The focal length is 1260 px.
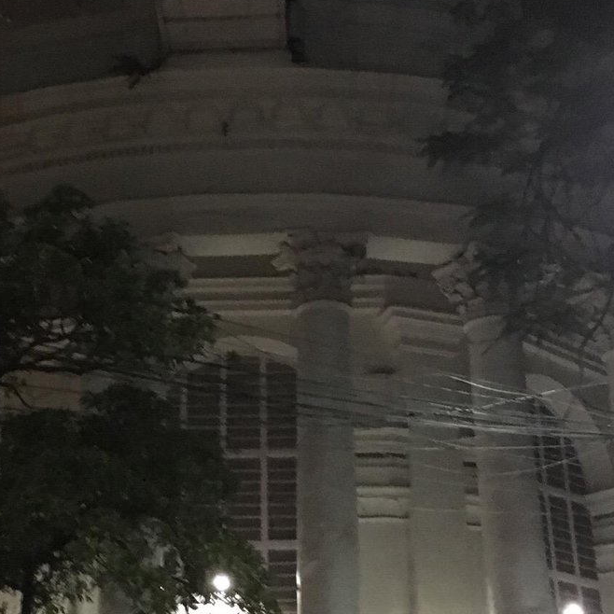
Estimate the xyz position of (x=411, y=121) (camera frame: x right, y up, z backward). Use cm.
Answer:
(157, 278, -1902)

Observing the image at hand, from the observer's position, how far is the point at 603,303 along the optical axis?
770 inches

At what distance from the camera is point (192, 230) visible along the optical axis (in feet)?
60.7

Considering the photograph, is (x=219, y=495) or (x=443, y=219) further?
(x=443, y=219)

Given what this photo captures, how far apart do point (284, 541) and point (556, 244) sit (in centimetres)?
732

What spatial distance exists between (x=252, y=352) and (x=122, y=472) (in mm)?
10171

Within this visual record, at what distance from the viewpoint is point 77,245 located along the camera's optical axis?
13055 millimetres

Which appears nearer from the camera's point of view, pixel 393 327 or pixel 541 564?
pixel 541 564

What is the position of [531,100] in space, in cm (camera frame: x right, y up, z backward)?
(283, 262, -1610)

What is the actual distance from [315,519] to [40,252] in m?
5.99

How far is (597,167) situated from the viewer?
50.5 ft

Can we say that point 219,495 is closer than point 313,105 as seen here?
Yes

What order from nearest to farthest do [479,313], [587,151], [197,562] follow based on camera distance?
[197,562]
[587,151]
[479,313]

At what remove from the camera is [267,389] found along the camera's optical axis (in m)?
21.3

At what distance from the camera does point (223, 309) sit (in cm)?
2122

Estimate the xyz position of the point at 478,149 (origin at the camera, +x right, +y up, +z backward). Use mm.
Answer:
(2113, 1947, -15717)

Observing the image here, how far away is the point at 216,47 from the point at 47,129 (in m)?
2.93

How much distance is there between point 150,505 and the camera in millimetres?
11811

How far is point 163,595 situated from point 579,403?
1276 cm

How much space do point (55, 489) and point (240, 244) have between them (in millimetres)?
8235

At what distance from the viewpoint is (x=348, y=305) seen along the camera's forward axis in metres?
17.9

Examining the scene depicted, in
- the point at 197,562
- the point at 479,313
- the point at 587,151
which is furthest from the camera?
the point at 479,313

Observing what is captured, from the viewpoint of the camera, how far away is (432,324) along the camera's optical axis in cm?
2139
